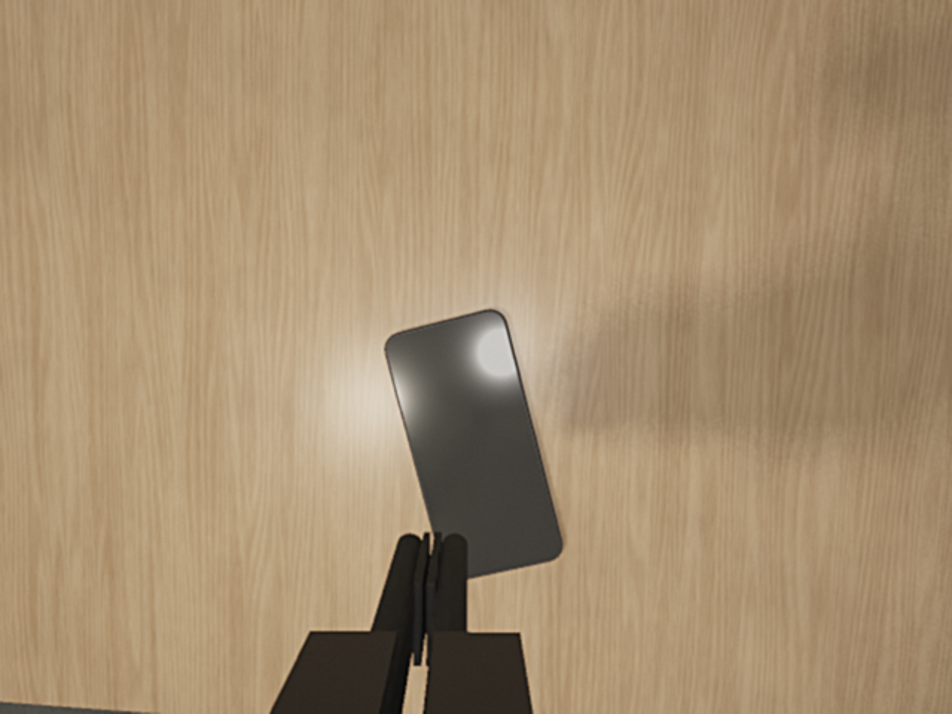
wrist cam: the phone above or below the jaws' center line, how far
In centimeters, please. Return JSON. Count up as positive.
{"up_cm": 0.4}
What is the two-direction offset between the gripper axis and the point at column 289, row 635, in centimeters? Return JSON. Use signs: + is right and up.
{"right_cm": -10.1, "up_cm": -12.4}
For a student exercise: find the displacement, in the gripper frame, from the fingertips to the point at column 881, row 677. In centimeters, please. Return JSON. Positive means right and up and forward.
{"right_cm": 25.2, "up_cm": -13.4, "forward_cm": 12.8}
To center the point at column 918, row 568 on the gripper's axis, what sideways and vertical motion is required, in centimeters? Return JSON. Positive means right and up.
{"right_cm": 26.9, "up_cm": -6.8}
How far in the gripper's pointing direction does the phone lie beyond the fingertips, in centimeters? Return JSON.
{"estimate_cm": 14.2}
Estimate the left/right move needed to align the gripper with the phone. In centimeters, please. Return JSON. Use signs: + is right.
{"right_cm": 1.5}
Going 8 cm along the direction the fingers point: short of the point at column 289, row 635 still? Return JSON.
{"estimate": true}
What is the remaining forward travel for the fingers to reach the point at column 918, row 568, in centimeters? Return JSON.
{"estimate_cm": 12.8}
